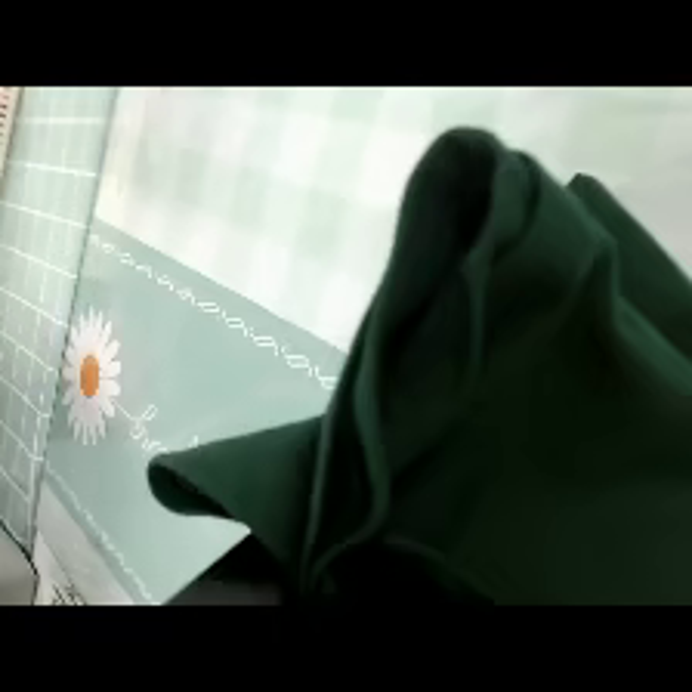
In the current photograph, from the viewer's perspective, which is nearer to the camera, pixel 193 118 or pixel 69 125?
pixel 193 118

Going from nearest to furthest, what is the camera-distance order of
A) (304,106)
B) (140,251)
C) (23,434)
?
(304,106) → (140,251) → (23,434)

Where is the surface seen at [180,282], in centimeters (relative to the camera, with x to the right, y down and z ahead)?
(-8.7, -7.4, 51.5)

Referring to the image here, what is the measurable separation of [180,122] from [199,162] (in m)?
0.04

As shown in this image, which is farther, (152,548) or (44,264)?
(44,264)

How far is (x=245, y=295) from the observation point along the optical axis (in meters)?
0.45

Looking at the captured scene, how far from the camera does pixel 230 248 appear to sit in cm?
46.4

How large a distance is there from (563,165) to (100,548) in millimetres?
479

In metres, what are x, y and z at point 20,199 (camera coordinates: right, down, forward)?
(-0.312, -0.206, 0.789)

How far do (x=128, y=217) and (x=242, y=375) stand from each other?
0.21 meters

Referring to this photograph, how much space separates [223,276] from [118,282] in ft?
0.52

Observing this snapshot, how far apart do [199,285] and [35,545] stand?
1.238 ft

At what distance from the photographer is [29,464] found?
74.6 cm

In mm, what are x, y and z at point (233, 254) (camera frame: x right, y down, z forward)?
(-44, -85, 461)

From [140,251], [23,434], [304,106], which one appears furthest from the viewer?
[23,434]

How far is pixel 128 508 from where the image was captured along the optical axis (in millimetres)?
566

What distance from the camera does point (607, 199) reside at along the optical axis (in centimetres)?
26.4

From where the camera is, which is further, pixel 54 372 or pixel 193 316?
pixel 54 372

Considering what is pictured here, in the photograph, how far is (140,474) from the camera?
552mm

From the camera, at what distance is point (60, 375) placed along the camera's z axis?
2.259 feet

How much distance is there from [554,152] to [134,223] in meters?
0.37

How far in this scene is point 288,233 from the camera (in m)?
0.42

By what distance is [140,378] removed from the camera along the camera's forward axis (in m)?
0.56
